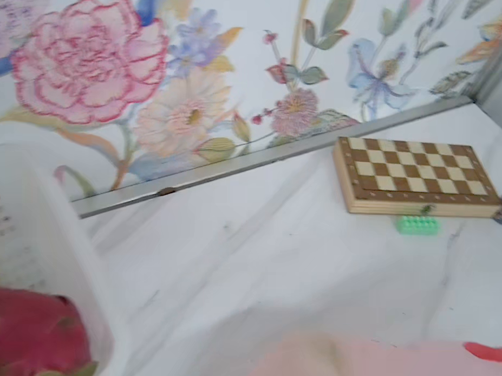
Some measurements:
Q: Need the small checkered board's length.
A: 24.7cm
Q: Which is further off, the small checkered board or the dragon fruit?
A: the small checkered board
